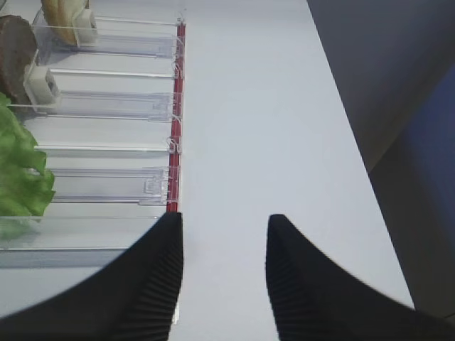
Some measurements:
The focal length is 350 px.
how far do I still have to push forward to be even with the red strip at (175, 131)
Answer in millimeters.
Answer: 258mm more.
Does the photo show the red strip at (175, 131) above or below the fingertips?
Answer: The red strip at (175, 131) appears above the fingertips in the photo.
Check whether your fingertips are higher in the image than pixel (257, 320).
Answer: Yes.
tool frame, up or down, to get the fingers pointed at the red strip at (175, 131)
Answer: The gripper should go down.
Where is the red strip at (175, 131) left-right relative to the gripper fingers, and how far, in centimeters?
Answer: Roughly 5.6cm to the left.
